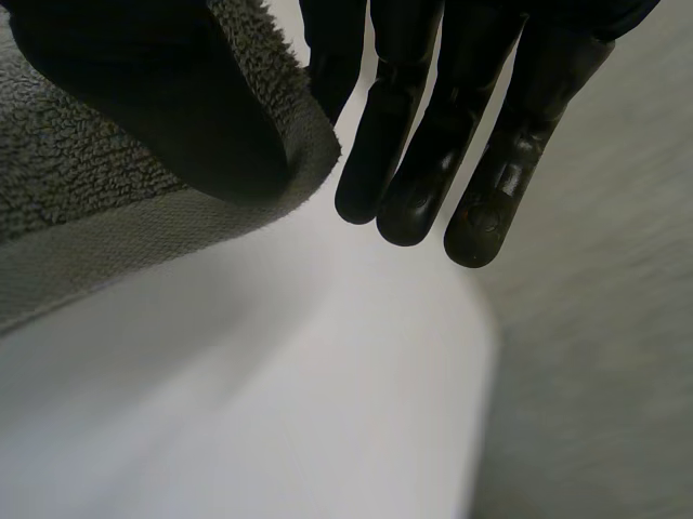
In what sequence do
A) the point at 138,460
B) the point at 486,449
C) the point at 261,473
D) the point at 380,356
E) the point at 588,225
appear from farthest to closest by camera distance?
the point at 486,449, the point at 588,225, the point at 380,356, the point at 261,473, the point at 138,460

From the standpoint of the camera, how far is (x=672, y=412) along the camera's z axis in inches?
22.85

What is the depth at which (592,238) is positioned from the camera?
1.808ft

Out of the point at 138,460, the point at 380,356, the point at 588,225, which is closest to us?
the point at 138,460

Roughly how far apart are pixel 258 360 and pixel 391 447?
133mm

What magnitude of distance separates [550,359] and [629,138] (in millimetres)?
323

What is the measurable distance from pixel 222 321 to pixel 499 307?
0.511 m

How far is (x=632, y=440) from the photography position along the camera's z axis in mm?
619

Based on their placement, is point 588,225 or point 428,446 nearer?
point 428,446

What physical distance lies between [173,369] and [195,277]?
0.050 m

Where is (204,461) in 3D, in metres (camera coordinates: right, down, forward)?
(-0.061, 0.091, 0.187)

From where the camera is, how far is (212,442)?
19.4cm

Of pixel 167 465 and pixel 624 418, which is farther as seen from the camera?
pixel 624 418

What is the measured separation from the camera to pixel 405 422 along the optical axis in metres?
0.331

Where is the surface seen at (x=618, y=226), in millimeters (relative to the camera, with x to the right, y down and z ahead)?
(348, -37, 534)

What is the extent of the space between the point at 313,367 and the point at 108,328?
0.127 meters

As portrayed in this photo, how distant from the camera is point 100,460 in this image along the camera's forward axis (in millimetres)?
155

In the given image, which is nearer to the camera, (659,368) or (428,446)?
(428,446)

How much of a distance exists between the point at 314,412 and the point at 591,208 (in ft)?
1.530

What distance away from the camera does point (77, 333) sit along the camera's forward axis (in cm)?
16.6

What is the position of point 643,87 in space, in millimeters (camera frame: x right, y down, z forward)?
(340, -191, 477)

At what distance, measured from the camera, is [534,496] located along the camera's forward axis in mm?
731

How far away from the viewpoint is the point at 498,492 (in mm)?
763
